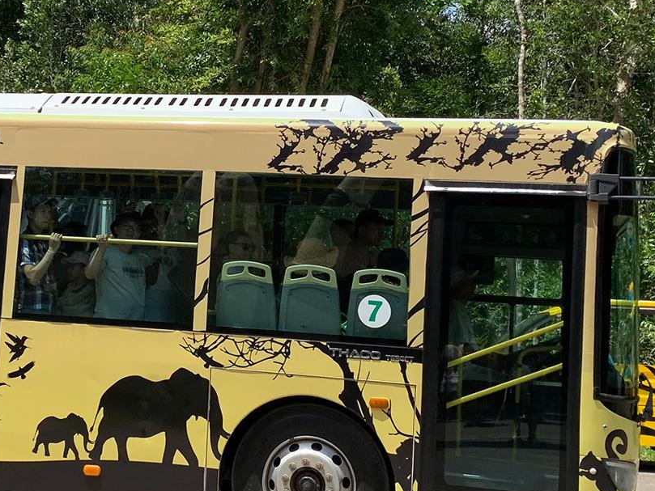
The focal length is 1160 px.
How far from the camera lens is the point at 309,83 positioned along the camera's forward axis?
21589 mm

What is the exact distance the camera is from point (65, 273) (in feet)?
26.1

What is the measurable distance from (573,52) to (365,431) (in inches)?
623

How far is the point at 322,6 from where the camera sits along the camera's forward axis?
20.9 m

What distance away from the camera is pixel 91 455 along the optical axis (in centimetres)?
778

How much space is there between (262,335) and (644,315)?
11.5 m

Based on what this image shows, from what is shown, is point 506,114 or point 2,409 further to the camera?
point 506,114

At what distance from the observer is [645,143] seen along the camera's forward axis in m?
23.9

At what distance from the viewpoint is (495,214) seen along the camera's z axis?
7527 millimetres

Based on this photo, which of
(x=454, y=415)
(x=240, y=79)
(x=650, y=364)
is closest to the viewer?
(x=454, y=415)

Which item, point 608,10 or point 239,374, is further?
point 608,10

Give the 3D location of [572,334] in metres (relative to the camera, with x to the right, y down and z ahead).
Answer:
(1.48, 0.54, 7.32)

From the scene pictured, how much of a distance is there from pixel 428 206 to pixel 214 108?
1686 mm

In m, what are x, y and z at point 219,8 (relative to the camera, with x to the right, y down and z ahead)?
(-1.98, -4.32, 20.90)

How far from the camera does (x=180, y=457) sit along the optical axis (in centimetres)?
769

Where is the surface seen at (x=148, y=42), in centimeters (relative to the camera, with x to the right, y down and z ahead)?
(-357, -406, 2279)

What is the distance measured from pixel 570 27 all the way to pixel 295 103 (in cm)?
1479

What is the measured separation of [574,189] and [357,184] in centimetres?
135

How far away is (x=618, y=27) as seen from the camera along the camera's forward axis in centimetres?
2152

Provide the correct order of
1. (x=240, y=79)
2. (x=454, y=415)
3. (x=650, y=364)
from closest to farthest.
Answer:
1. (x=454, y=415)
2. (x=650, y=364)
3. (x=240, y=79)

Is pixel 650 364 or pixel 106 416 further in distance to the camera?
pixel 650 364

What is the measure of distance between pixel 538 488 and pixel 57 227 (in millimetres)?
3608

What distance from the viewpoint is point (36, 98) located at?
8.39m
